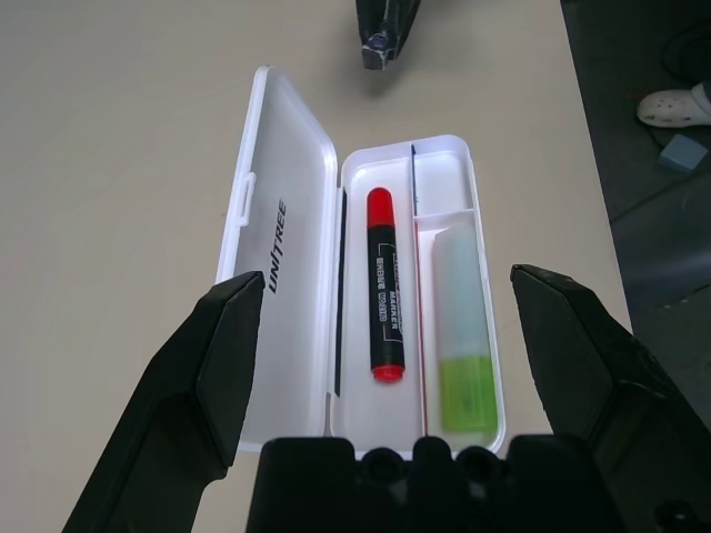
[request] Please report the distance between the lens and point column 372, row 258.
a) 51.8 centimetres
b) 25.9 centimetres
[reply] b
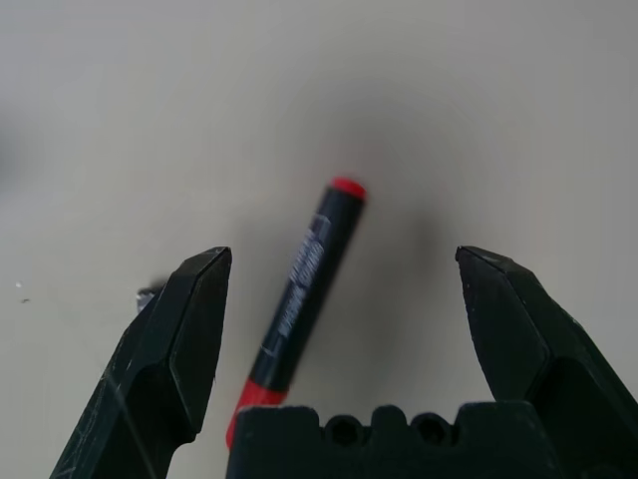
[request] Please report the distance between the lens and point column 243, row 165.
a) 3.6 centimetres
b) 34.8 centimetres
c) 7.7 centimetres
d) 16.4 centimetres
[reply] d
